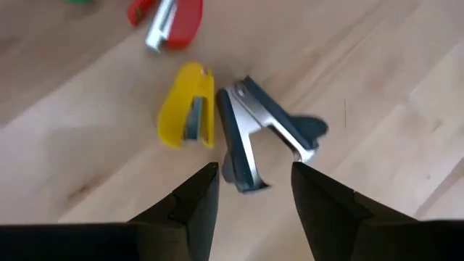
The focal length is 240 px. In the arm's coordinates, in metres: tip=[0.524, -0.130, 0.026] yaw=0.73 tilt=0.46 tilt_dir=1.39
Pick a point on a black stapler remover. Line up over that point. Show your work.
Black stapler remover: pixel (244, 125)
Going straight down, the gripper lands at: (257, 169)
Gap right in the image ≈ -0.005 m
Gap up in the image ≈ 0.020 m
Image right, in the arm's axes = (cos(yaw), sin(yaw)) = (cos(0.73), sin(0.73)) = (0.745, 0.667)
Image up, in the arm's axes = (-sin(yaw), cos(yaw)) = (-0.667, 0.745)
Move = gap right × image right + gap up × image up = -0.005 × (0.745, 0.667) + 0.020 × (-0.667, 0.745) = (-0.017, 0.012) m
Target = tip + move = (0.524, -0.130) + (-0.017, 0.012) = (0.507, -0.118) m
Distance to move = √((-0.017)² + 0.012²) = 0.021 m
Lined up before the move (within 0.02 m)? 0.021 ≥ 0.02, so no
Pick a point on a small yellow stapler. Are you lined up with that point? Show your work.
Small yellow stapler: pixel (188, 112)
Going straight down, the gripper lands at: (257, 169)
Gap right in the image ≈ -0.031 m
Gap up in the image ≈ 0.027 m
Image right, in the arm's axes = (cos(yaw), sin(yaw)) = (cos(0.73), sin(0.73)) = (0.745, 0.667)
Image up, in the arm's axes = (-sin(yaw), cos(yaw)) = (-0.667, 0.745)
Move = gap right × image right + gap up × image up = -0.031 × (0.745, 0.667) + 0.027 × (-0.667, 0.745) = (-0.041, -0.001) m
Target = tip + move = (0.524, -0.130) + (-0.041, -0.001) = (0.483, -0.131) m
Distance to move = √((-0.041)² + (-0.001)²) = 0.041 m
Lined up (within 0.02 m)? 0.041 ≥ 0.02, so no
